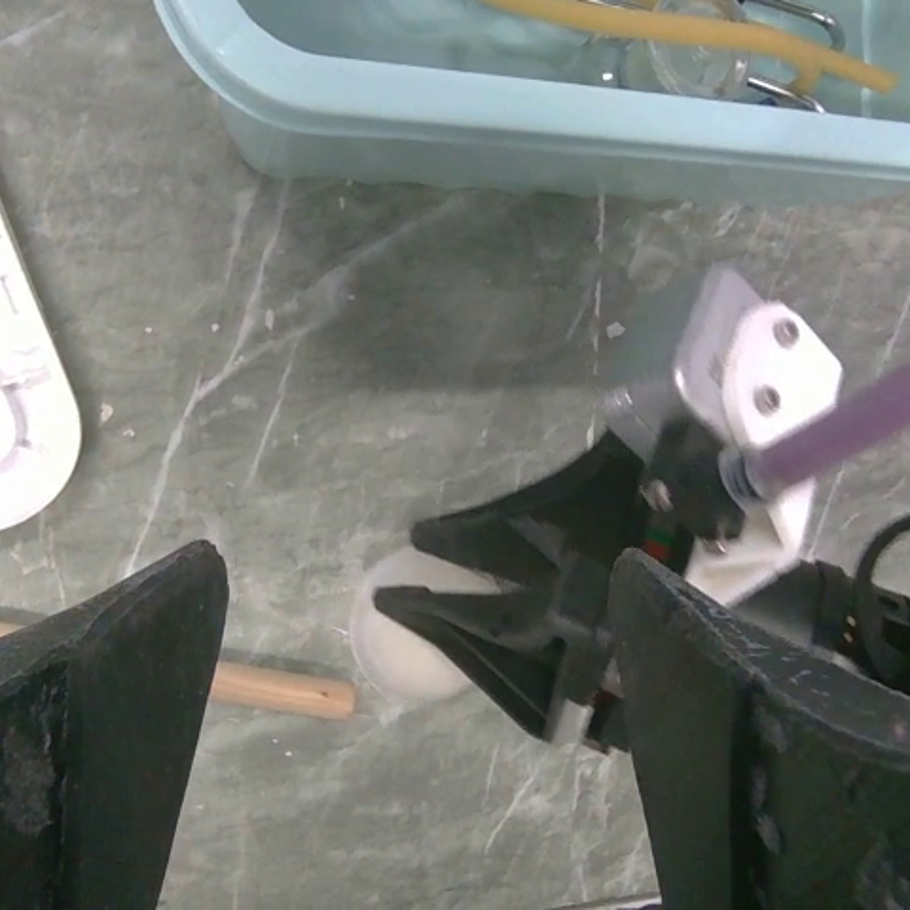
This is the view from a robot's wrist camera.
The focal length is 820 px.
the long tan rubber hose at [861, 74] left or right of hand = right
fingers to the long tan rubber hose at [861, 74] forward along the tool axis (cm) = 22
